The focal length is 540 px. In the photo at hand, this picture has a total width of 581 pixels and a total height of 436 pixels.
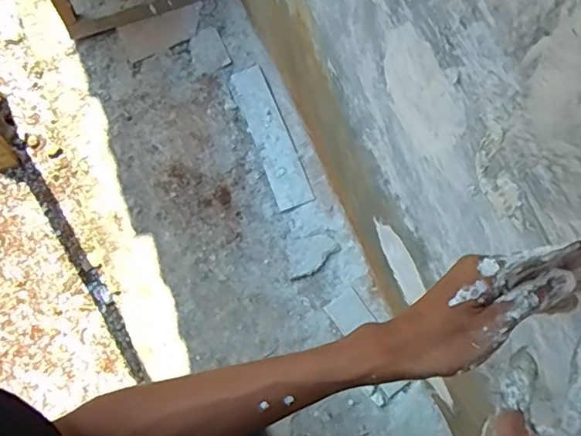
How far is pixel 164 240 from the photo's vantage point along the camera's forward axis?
1636 mm

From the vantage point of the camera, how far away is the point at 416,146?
84.0 cm

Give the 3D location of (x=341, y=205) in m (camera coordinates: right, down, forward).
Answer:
(0.149, -0.037, 1.557)

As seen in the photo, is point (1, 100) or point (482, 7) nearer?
point (482, 7)

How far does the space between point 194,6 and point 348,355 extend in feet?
5.576

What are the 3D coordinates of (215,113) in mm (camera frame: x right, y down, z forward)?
(-241, -335, 1711)

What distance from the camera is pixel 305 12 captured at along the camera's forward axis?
45.32 inches

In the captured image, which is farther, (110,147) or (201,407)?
(110,147)

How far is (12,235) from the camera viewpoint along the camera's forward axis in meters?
1.759

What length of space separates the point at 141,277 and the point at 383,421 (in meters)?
0.816

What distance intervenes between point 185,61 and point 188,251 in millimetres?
634

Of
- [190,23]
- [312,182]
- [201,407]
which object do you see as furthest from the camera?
[190,23]

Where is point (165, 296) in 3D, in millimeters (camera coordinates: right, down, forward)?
(-376, 236, 1611)

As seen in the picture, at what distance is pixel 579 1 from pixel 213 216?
132.7 cm

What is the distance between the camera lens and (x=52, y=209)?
1.777 m

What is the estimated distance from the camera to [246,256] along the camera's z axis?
1.596m

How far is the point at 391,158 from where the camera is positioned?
3.189 feet

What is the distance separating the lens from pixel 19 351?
1.641 m

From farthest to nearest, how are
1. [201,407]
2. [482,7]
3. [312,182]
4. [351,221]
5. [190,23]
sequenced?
[190,23] > [312,182] > [351,221] > [482,7] > [201,407]

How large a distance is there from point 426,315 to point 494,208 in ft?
1.188

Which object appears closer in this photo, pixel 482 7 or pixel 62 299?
pixel 482 7

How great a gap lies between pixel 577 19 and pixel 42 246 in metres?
1.691

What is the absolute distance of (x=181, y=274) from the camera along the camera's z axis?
160.9 centimetres
